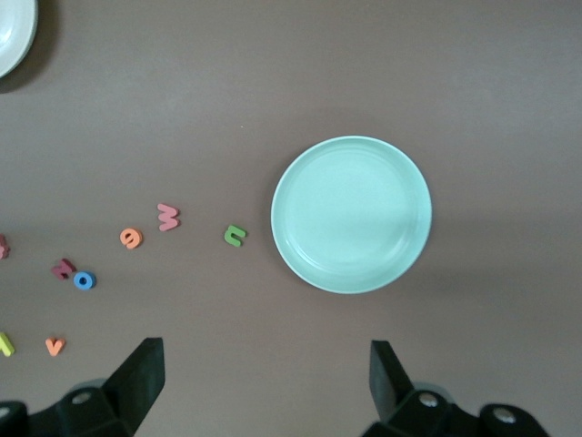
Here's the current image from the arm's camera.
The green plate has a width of 199 mm.
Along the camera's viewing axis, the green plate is 455 mm out.
